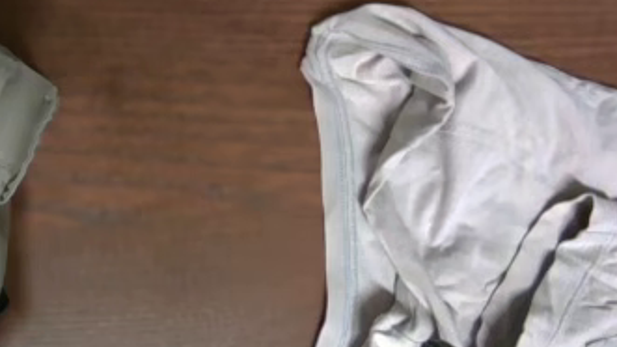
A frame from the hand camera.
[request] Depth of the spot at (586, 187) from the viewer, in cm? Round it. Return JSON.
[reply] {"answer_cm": 40}
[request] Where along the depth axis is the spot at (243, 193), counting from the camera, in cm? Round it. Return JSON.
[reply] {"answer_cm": 33}
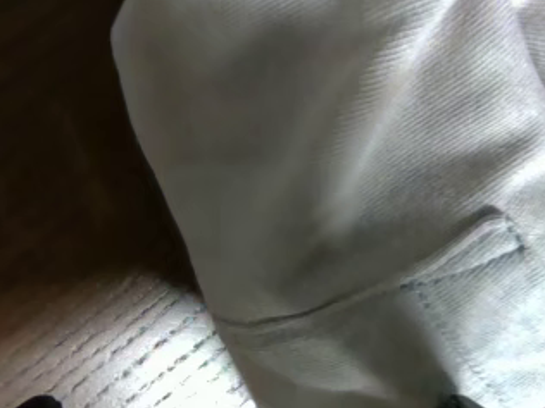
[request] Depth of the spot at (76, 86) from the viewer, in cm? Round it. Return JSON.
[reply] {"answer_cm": 11}
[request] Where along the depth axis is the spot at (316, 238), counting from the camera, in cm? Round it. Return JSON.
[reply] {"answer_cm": 9}
